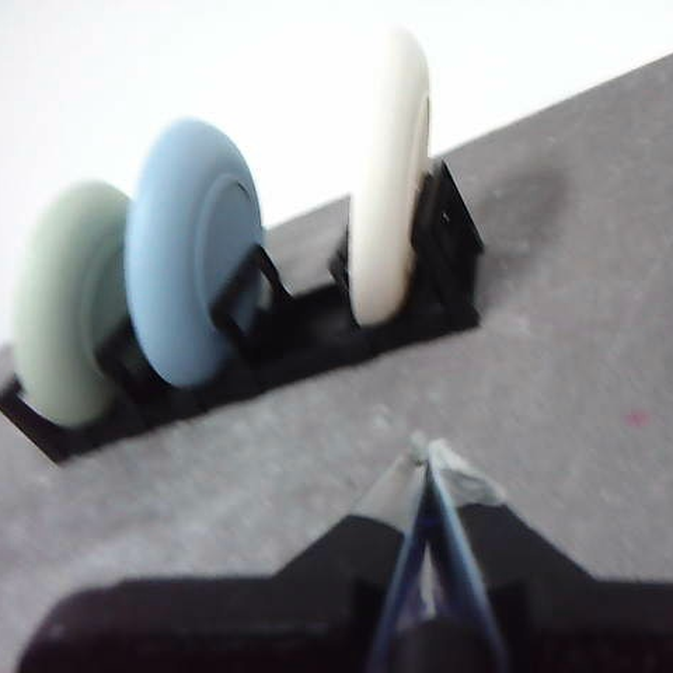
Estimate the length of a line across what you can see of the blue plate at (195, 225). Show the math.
Physical span ≈ 17.5 cm
Edge pixels: (154, 367), (222, 133)
Span in the image = √((222 − 154)² + (367 − 133)²) = 244 px
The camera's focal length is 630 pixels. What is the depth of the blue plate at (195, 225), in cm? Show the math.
Depth = focal length × physical span / span in the image = 630 × 17.5 / 244 = 45.2 cm
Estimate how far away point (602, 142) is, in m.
0.58
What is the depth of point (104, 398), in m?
0.51
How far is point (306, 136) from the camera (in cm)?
77.2
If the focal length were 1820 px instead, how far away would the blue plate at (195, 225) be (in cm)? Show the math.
Depth = focal length × physical span / span in the image = 1820 × 17.5 / 244 = 130.5 cm
